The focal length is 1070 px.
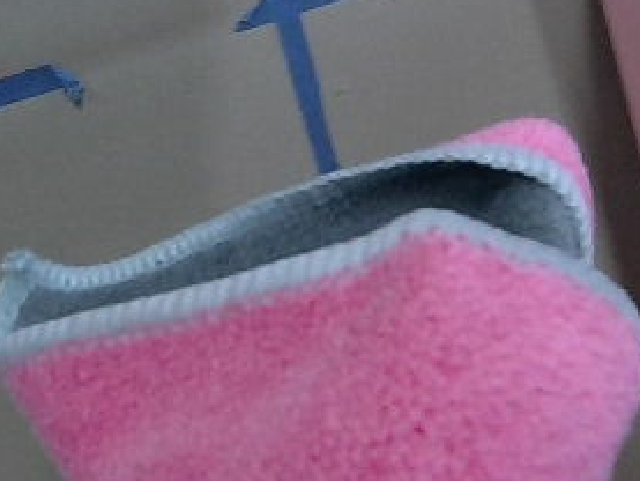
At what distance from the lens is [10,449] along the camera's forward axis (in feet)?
1.344

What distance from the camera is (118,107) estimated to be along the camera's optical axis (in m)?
0.397

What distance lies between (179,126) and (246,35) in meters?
0.042

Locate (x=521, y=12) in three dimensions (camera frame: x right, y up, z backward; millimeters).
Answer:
(76, 87, -407)

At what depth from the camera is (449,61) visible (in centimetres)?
40.6

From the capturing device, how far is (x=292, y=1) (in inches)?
15.69

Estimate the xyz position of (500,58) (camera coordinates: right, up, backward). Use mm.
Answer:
(69, 69, -408)

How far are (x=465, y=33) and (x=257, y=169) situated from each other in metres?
0.095

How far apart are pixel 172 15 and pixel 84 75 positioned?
0.130 feet

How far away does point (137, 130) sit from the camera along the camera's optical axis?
1.310ft

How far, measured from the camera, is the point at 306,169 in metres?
0.408

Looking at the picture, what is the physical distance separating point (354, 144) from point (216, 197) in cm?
5.7

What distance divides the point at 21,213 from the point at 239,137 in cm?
8.7

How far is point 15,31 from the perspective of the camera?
39.0 cm

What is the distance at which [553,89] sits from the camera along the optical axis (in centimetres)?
41.1

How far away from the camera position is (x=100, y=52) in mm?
394

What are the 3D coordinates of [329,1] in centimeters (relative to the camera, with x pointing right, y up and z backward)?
(0.3, 9.0, -40.0)

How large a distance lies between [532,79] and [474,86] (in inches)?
0.89
